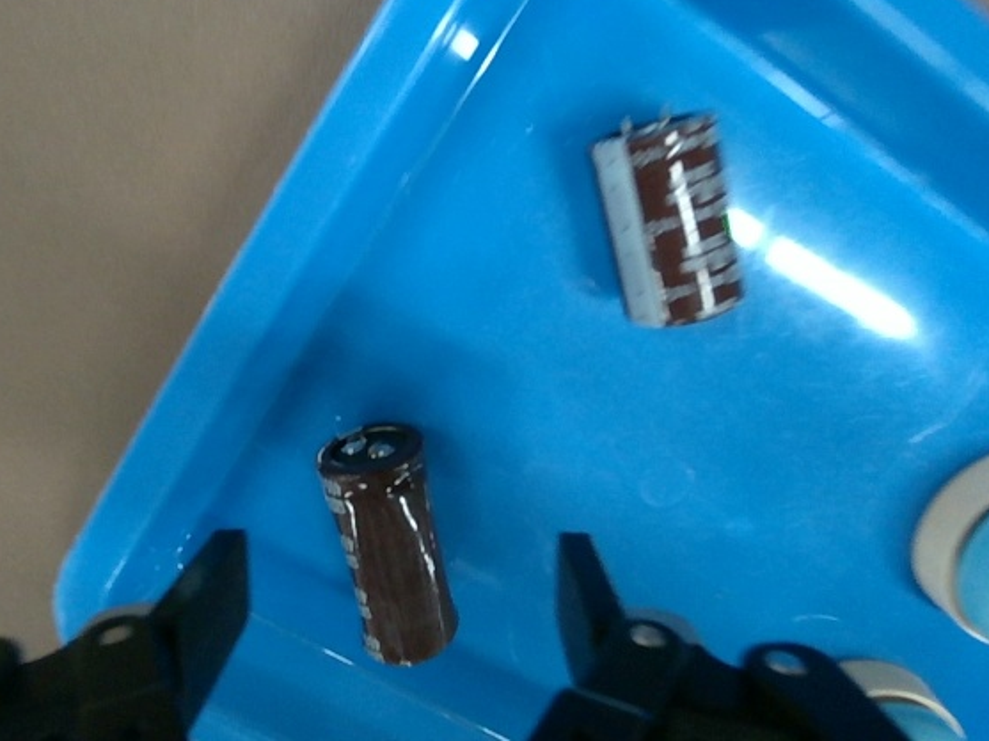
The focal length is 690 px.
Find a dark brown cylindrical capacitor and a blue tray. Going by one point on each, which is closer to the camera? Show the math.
Dark brown cylindrical capacitor: at (373, 473), depth ≈ 17.4 cm
Blue tray: at (751, 457), depth ≈ 20.3 cm
Depths: 17.4 < 20.3
Closer: dark brown cylindrical capacitor
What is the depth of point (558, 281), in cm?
18.7
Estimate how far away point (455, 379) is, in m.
0.195
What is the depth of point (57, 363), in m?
0.194
